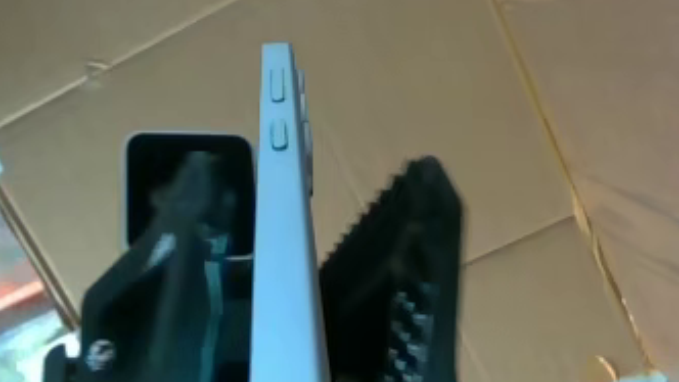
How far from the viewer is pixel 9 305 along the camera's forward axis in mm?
762

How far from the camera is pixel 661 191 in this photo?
0.53 m

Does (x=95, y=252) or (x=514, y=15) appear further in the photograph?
(x=95, y=252)

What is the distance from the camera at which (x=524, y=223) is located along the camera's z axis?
2.542ft

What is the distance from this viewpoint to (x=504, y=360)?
2.694 ft

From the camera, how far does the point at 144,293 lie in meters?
0.14

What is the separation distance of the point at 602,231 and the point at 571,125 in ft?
0.46

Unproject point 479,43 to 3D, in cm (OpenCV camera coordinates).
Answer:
(14.6, -15.6, 71.9)

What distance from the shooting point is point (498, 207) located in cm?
76.8

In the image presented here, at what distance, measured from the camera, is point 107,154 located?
720mm

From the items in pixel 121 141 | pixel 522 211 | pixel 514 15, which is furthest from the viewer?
pixel 522 211

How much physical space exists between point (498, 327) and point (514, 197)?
16.2 cm

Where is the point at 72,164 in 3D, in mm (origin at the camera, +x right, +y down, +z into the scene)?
(-301, -30, 720)

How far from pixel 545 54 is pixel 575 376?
0.41 metres

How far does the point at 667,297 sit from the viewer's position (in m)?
0.64

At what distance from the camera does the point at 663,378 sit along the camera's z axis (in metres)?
0.84

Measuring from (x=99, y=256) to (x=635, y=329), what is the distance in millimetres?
629

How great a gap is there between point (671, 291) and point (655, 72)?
0.829 feet

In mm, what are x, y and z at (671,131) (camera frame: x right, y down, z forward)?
(222, -40, 471)

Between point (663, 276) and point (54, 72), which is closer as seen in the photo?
point (663, 276)

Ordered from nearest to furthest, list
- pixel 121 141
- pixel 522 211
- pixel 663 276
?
pixel 663 276
pixel 121 141
pixel 522 211

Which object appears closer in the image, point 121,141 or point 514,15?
point 514,15

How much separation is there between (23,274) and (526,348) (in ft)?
1.99
